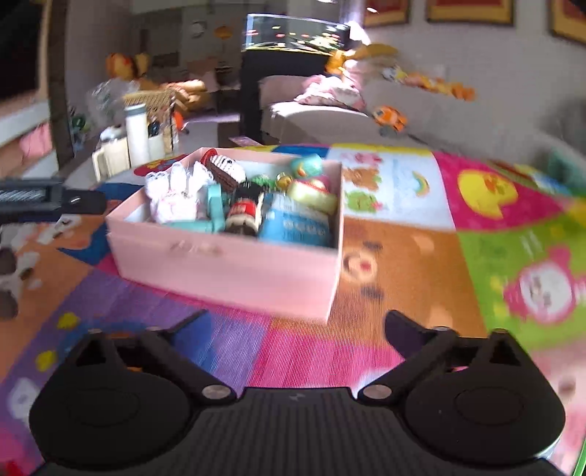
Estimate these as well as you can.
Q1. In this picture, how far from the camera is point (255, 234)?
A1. 21.1 centimetres from the camera.

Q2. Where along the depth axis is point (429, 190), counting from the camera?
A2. Point (429, 190) sits about 37.2 centimetres away.

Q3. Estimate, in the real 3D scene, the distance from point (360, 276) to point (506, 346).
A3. Looks like 18.8 centimetres.

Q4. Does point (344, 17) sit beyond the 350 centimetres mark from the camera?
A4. no

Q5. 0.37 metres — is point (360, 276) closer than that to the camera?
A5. yes

